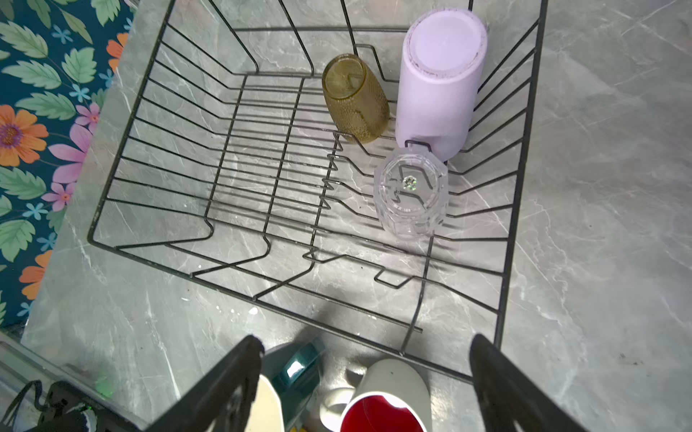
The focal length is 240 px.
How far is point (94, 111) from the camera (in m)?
0.565
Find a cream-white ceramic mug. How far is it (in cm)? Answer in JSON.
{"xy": [395, 380], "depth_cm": 24.2}
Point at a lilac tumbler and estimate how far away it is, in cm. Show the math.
Location: (445, 42)
Edges: (400, 73), (477, 90)
Size in the image = √((477 − 400)² + (90 − 73)²) = 79 px
True size ≈ 6.1 cm
Depth = focal length × true size ÷ size in the image = 240 × 6.1 ÷ 79 = 18.5 cm
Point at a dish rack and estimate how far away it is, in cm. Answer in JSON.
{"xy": [239, 188], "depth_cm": 38.5}
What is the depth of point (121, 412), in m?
0.376
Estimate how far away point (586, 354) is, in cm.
25.0
